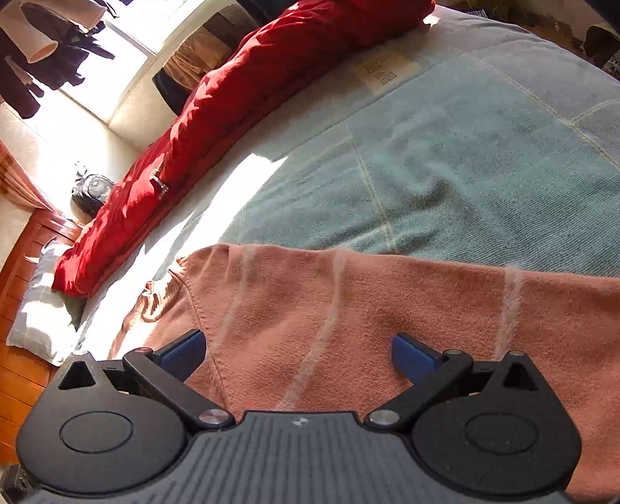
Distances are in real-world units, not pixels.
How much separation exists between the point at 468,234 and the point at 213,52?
1635 millimetres

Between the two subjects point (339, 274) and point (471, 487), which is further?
point (339, 274)

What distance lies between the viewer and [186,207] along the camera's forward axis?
0.560 meters

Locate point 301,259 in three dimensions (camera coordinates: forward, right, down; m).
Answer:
(0.240, 0.001, -0.006)

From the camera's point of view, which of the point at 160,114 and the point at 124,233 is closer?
the point at 124,233

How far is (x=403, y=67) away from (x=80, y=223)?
6.696 feet

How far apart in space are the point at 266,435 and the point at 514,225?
177 mm

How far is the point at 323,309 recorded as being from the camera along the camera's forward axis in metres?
0.200

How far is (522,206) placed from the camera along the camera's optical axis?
142mm

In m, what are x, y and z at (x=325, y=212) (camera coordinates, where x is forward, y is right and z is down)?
(0.263, 0.023, -0.050)

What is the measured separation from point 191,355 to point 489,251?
172 mm

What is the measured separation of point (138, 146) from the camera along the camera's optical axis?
224.0cm

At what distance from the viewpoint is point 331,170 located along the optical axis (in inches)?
11.47

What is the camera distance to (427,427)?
0.166 feet

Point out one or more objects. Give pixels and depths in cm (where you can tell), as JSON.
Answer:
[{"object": "grey backpack", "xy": [91, 194], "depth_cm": 156.1}, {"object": "sweater", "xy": [388, 310], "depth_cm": 16.5}, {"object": "pillow", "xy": [43, 306]}]

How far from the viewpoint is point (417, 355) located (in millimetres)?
103

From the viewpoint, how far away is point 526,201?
0.142 metres

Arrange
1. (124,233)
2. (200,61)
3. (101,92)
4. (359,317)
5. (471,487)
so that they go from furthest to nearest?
(101,92)
(200,61)
(124,233)
(359,317)
(471,487)
